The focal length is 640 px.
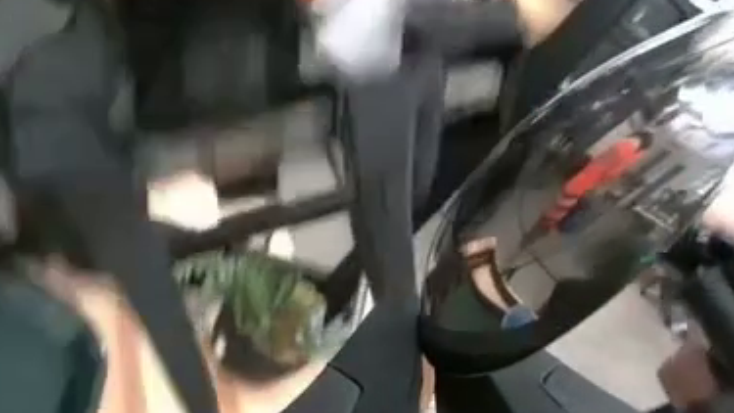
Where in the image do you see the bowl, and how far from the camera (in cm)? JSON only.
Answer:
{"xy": [447, 316], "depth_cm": 8.9}

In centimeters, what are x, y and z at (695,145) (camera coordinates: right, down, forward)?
(3.9, -0.7, 7.5)

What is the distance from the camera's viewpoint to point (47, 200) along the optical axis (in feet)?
0.54

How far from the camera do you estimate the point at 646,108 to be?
8.5 centimetres

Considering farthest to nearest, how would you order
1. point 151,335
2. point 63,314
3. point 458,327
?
point 63,314, point 151,335, point 458,327

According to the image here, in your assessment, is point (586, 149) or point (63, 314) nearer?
point (586, 149)

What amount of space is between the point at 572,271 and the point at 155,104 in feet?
0.48

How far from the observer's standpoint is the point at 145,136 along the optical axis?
18.8 cm

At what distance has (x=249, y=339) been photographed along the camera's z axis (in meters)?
0.56

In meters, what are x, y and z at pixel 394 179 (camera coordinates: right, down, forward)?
(0.008, -0.008, 0.177)

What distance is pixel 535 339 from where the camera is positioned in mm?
75

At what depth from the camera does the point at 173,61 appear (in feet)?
0.61

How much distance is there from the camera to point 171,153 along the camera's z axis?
0.19 m

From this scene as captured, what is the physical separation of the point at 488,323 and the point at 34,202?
13.5cm

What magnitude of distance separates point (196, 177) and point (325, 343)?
19.26 inches

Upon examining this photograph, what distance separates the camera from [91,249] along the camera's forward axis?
16.1 centimetres

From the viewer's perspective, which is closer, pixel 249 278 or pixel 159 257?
pixel 159 257

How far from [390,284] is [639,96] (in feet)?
0.29
